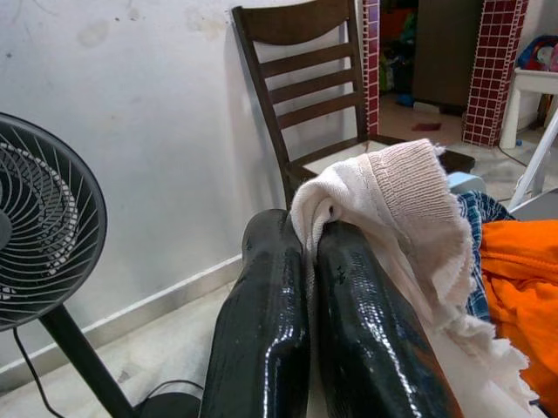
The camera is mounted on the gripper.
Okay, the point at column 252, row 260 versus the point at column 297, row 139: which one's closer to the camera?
The nearer one is the point at column 252, row 260.
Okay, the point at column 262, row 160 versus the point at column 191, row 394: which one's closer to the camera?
The nearer one is the point at column 191, row 394.
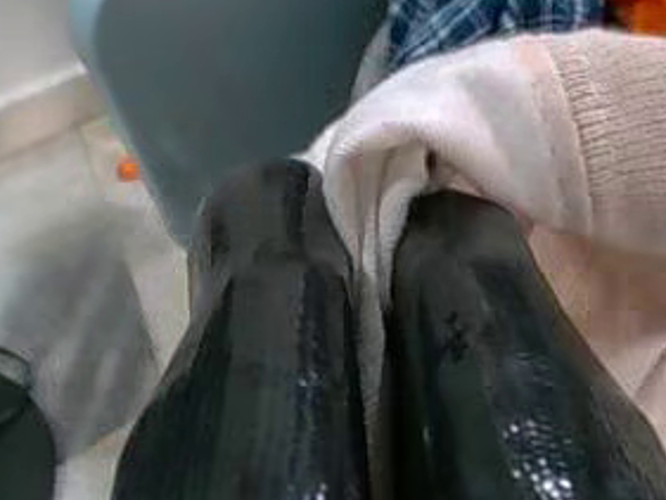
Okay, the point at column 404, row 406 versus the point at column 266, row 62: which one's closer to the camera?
The nearer one is the point at column 404, row 406.
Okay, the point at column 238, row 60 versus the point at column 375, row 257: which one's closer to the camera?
The nearer one is the point at column 375, row 257.
